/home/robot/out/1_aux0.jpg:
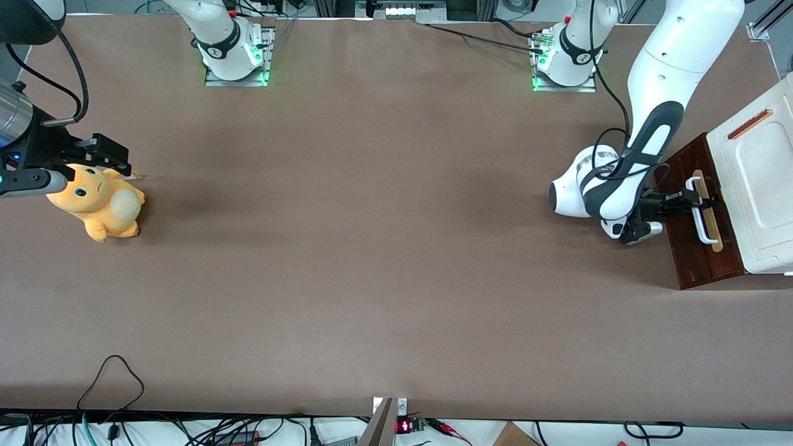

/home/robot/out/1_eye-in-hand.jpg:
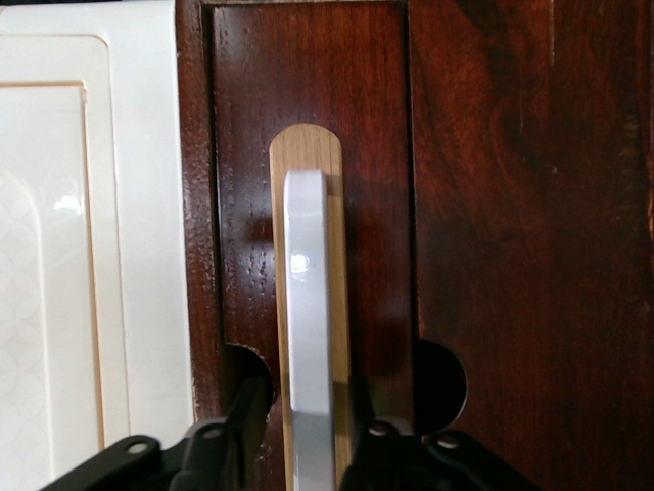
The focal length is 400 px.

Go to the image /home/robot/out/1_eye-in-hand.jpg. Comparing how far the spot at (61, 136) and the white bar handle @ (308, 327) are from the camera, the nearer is the white bar handle @ (308, 327).
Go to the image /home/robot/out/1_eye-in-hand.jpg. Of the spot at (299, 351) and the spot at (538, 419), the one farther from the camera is the spot at (538, 419).
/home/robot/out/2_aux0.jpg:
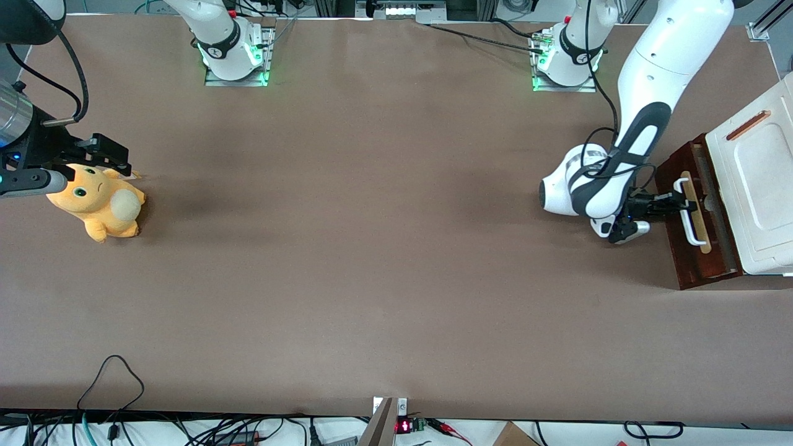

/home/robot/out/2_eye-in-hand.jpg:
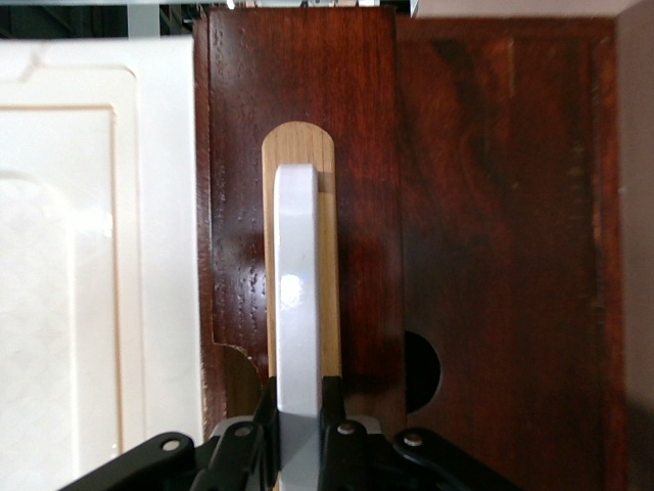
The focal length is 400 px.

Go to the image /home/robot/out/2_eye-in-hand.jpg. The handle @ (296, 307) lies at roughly 13.5 cm from the camera.
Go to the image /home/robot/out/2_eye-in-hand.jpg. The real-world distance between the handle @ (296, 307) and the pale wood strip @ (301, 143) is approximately 6.7 cm.
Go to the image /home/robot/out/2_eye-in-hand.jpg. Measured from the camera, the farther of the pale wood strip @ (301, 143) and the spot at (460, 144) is the spot at (460, 144).
